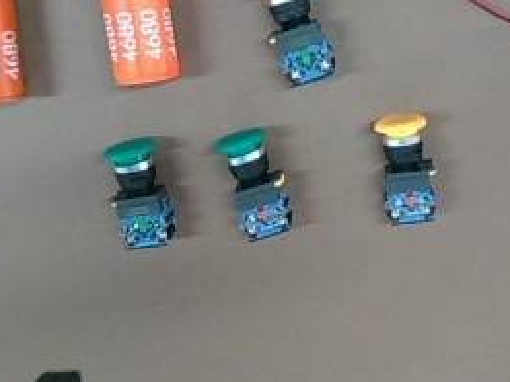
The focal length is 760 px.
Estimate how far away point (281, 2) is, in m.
0.534
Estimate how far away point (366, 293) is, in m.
0.597
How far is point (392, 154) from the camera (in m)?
0.553
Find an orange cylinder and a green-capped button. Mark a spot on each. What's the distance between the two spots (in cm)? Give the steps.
Orange cylinder: at (139, 22), depth: about 52.4 cm
Green-capped button: at (238, 145), depth: about 55.0 cm
Difference in the image plane: about 10.8 cm
Depth difference = 55.0 - 52.4 = 2.6 cm
Distance = sqrt(difference in the image plane^2 + depth difference^2) = sqrt(10.8^2 + 2.6^2) = 11.1 cm
